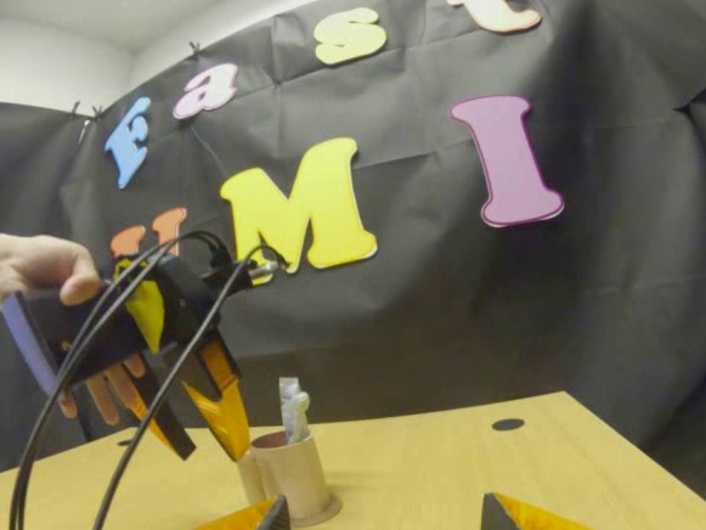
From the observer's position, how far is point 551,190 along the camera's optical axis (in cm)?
63.9

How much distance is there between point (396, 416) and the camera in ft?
2.337

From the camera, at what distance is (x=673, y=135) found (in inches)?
22.17

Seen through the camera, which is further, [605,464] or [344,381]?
[344,381]

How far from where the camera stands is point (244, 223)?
0.884m

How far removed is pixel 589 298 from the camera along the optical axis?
23.99 inches

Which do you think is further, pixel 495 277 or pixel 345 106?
pixel 345 106

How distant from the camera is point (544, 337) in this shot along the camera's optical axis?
63.8 centimetres

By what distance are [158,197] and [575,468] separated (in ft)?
3.889

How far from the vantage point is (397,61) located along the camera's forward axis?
834 millimetres

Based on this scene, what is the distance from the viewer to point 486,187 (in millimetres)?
677

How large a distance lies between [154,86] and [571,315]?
5.032 feet

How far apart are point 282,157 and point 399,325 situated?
516 mm

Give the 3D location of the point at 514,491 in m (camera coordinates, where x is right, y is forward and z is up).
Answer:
(0.164, 0.309, -0.256)

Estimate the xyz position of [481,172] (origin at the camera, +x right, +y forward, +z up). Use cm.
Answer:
(23.2, 68.3, 20.4)

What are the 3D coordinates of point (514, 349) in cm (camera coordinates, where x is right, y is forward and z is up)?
(29.7, 65.7, -16.9)

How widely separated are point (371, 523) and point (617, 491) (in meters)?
0.250

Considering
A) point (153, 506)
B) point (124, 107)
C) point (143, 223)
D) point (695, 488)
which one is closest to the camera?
point (153, 506)

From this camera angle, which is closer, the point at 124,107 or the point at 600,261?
the point at 600,261

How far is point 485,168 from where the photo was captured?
0.681m

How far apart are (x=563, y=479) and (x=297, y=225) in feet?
2.330

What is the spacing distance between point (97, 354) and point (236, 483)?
0.361 meters

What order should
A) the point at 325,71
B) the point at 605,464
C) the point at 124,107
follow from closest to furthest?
1. the point at 605,464
2. the point at 325,71
3. the point at 124,107
